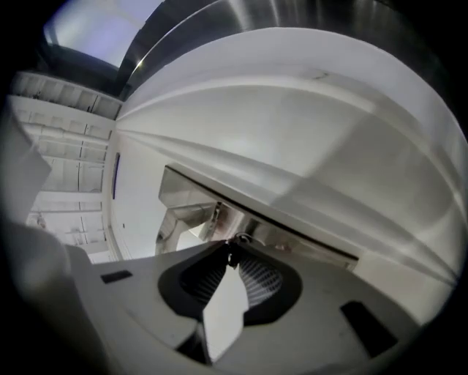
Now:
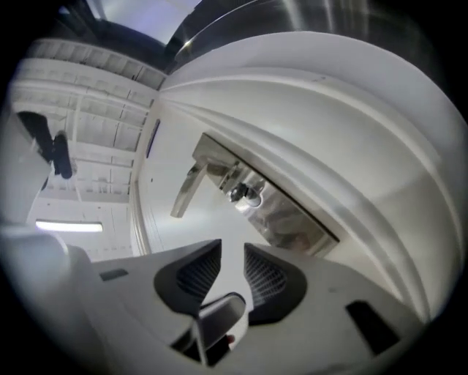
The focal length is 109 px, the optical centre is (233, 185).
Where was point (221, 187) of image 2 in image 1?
[205, 236]
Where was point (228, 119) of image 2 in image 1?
[192, 147]
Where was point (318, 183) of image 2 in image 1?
[333, 216]
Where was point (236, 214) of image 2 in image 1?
hidden
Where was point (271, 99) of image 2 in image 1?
[248, 112]
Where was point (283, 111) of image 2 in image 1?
[270, 127]
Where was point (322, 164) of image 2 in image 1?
[336, 193]
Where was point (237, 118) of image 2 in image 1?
[204, 144]
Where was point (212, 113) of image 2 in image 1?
[170, 141]
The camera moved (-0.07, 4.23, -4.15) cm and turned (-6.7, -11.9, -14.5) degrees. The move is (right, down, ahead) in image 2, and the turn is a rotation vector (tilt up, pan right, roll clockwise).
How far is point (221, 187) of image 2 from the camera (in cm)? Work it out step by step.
Match in image 1: (205, 236)
Lens distortion: small
Without the rotation = (205, 236) rotated by (6.7, 11.9, 14.5) degrees = (219, 215)
Shift in y = 215 − 187 = 28 px
Pixels from centre = 215 − 185 = 30 px
Depth = (focal length × move down − pixels from centre × move ahead) ÷ shift = (109 × 4.23 − 30 × (-4.15)) ÷ 28 = (461.07 − (-124.5)) ÷ 28 = 585.57 ÷ 28 = 20.9 cm
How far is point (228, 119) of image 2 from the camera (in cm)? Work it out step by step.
Match in image 1: (192, 147)
Lens distortion: too large to triangulate
Estimated depth ≈ 17.3 cm
